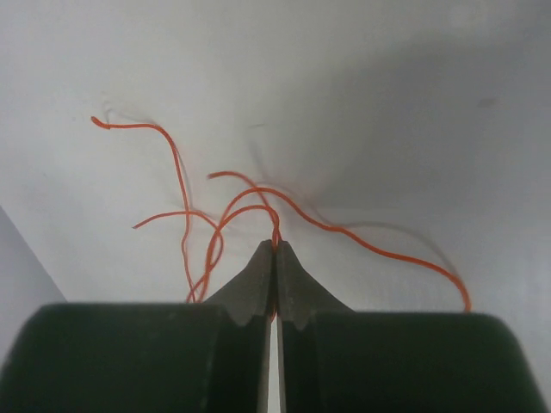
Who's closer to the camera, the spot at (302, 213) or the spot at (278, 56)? The spot at (278, 56).
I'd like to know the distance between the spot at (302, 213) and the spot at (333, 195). About 2.1 cm.
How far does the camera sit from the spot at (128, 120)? About 20.3 cm.
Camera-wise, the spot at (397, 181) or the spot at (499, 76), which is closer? The spot at (499, 76).
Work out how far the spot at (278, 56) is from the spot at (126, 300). About 36.3 cm.
